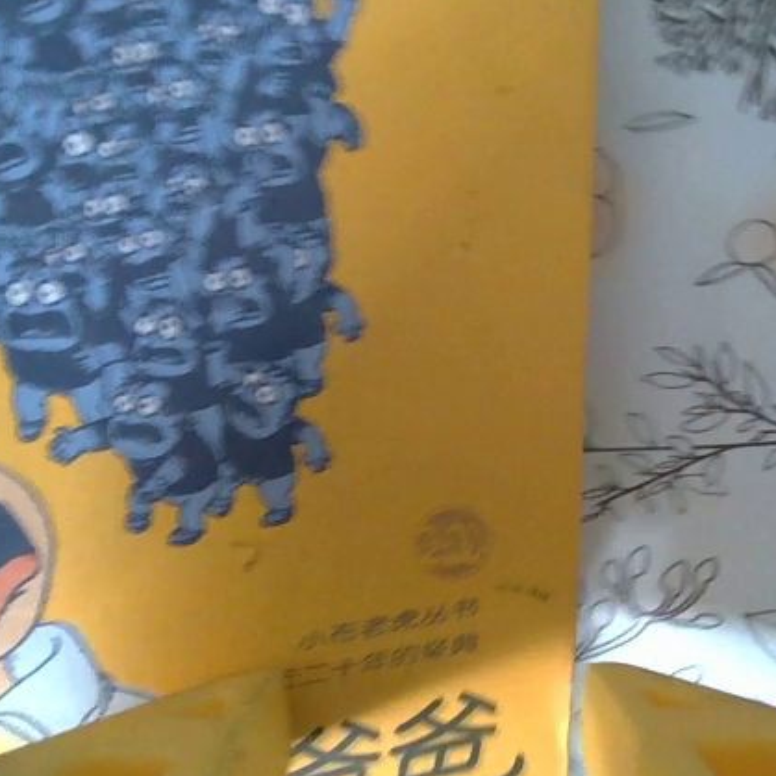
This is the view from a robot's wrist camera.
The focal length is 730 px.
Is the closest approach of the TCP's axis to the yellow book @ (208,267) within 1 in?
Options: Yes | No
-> No
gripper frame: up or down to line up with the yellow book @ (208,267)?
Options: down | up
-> up
